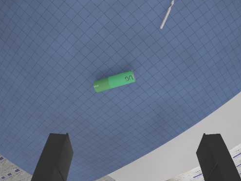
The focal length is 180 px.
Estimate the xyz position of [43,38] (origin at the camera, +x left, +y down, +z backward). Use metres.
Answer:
(0.094, -0.063, -0.202)

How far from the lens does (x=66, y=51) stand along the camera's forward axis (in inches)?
8.26

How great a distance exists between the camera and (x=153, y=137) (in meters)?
0.279

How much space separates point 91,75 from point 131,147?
14.3 centimetres

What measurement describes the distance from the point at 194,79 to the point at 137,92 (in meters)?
0.077

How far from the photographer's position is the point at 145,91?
0.236 metres

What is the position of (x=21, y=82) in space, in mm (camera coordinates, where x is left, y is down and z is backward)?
(141, -11, -234)

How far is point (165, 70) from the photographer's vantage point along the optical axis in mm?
220

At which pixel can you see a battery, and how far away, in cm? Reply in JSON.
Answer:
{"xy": [114, 81], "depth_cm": 21.4}

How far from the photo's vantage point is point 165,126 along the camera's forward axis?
26.6 centimetres

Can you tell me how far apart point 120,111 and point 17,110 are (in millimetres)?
165

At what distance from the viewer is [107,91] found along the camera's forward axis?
0.779 ft

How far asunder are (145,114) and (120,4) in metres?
0.151

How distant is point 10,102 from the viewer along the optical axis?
25.3cm

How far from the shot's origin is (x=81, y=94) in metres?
0.241
